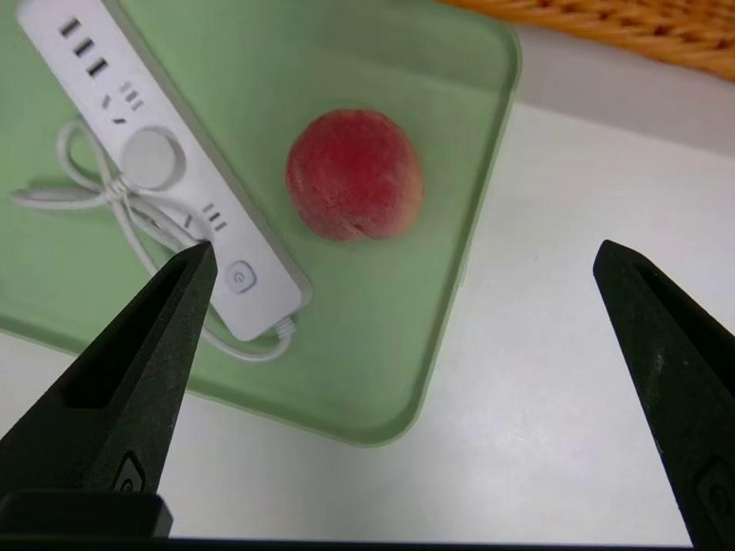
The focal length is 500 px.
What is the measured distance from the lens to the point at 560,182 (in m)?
0.295

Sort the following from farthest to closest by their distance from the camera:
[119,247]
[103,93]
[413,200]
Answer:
1. [119,247]
2. [103,93]
3. [413,200]

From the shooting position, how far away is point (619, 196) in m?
0.292

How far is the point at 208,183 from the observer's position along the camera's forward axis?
0.281 meters

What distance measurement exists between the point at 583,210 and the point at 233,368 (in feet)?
0.776

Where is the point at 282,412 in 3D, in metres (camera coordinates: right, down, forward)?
(-0.055, 0.087, 0.316)

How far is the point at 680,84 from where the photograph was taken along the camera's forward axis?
0.942ft

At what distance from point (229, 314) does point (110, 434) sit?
22.2cm

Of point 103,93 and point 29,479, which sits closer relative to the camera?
point 29,479

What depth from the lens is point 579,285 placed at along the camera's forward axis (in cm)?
29.7

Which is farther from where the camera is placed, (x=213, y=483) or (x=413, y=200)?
(x=213, y=483)

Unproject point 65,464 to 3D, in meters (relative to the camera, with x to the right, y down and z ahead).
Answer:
(-0.039, 0.024, 0.062)

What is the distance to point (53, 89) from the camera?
1.046 ft

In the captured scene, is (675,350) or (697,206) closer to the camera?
(675,350)

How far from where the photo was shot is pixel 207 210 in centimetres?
28.2

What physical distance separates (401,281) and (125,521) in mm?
256

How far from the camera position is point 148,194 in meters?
0.281

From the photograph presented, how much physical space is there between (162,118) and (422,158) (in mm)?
152

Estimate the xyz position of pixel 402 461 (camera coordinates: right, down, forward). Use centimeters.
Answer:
(2.2, 11.8, 31.3)

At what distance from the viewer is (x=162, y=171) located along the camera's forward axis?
26.7cm

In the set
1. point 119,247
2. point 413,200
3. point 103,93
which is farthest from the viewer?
point 119,247

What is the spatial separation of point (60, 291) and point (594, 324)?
342 mm

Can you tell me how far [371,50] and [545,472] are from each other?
278 millimetres
